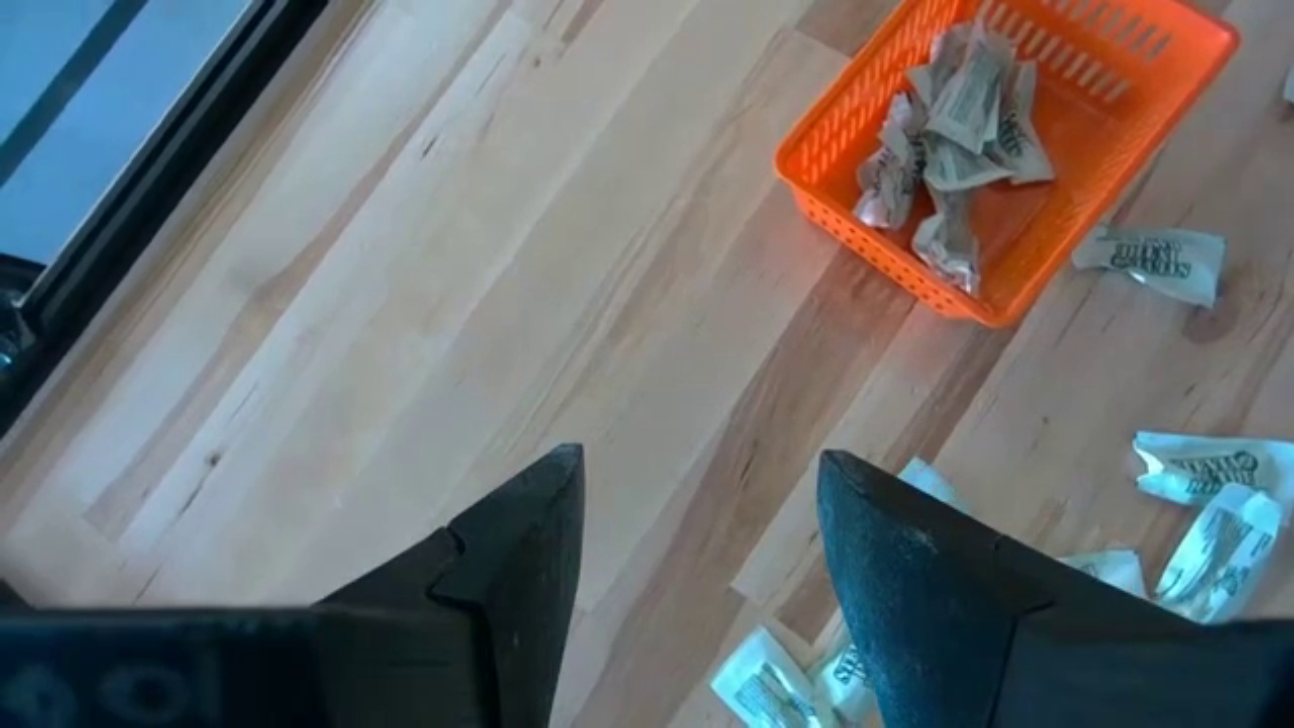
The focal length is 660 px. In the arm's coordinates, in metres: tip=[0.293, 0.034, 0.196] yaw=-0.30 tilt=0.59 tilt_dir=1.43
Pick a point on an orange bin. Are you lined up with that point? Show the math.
Orange bin: at (1129, 53)
Going straight down, the gripper lands at: (720, 508)
Error right in the image ≈ 0.183 m
Error up in the image ≈ 0.190 m
Image right, in the arm's axes = (cos(yaw), sin(yaw)) = (cos(-0.30), sin(-0.30)) = (0.955, -0.296)
Image up, in the arm's axes = (-sin(yaw), cos(yaw)) = (0.296, 0.955)
Move = error right * image right + error up * image up = 0.183 * (0.955, -0.296) + 0.190 * (0.296, 0.955) = (0.231, 0.127) m
Target = tip + move = (0.293, 0.034) + (0.231, 0.127) = (0.524, 0.161) m
Length of the move = sqrt(0.231^2 + 0.127^2) = 0.264 m
Lined up (within 0.02 m)? 0.264 >= 0.02, so no
